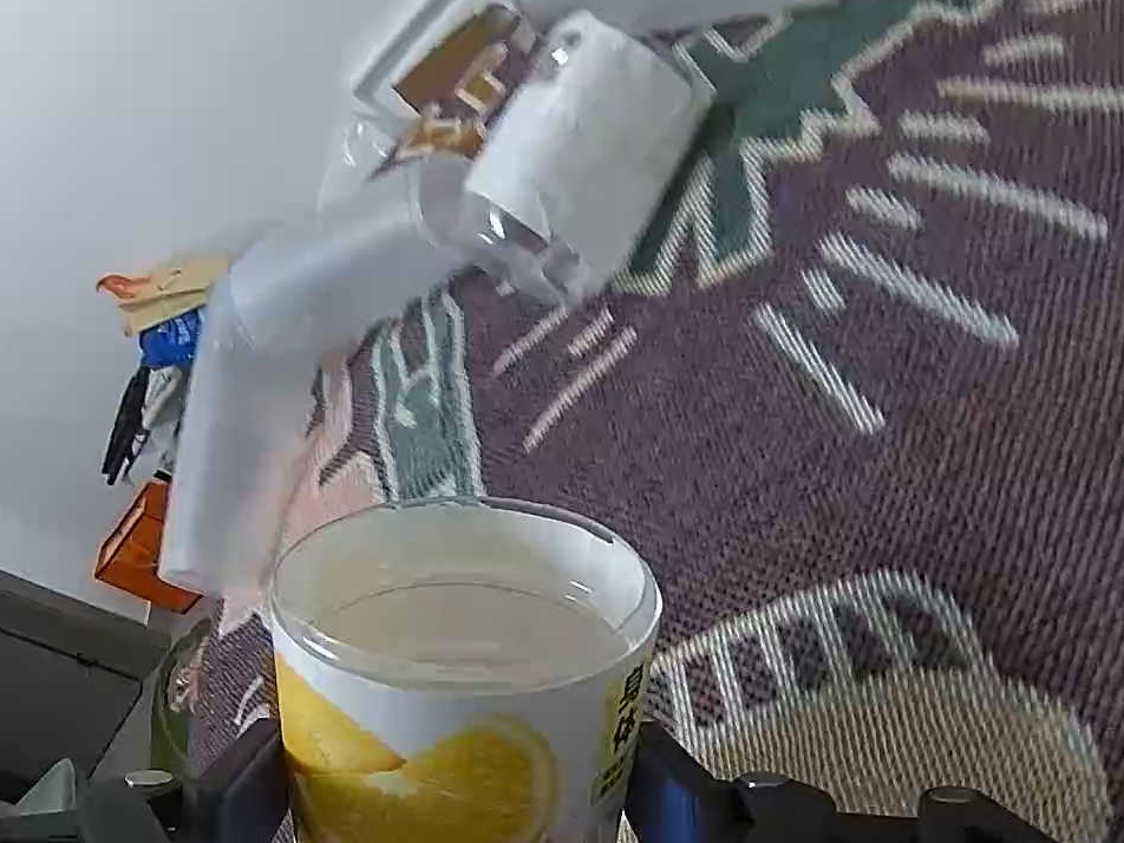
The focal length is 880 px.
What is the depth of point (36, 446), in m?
2.23
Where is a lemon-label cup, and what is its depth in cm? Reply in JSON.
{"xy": [451, 801], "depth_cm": 10.3}
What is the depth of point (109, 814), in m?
0.09
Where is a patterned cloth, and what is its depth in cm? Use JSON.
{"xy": [977, 390], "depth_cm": 17.7}
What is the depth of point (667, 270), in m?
0.28
